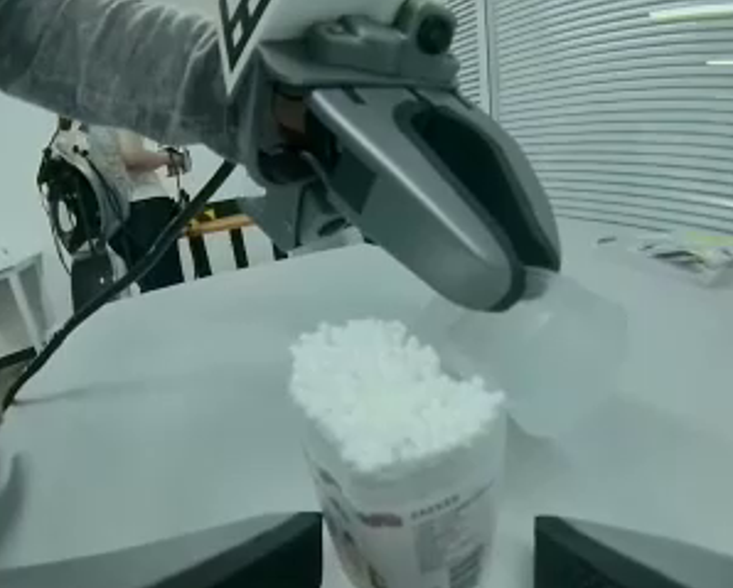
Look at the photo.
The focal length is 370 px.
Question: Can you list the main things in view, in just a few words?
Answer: Robot arm with gripper, container of white-tipped items, translucent object, table, blinds, person, black cable.

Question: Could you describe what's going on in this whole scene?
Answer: A robot arm with a grey gripper reaches over a white table, holding or touching a translucent object. In front of it stands a labelled container packed with small white-tipped items, with the dark jaws of another gripper on either side. Behind the table there are window blinds and a person standing near some equipment.

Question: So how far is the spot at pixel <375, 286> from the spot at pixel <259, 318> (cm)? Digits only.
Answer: 13.6

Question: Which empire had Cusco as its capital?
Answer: Cusco was the capital of the Inca Empire.

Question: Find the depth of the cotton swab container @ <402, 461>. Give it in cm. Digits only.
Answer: 7.3

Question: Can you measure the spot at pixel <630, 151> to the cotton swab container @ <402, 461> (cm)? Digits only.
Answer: 90.4

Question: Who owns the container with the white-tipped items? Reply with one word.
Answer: Unknown

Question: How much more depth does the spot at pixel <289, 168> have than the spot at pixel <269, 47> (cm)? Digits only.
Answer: 3.7

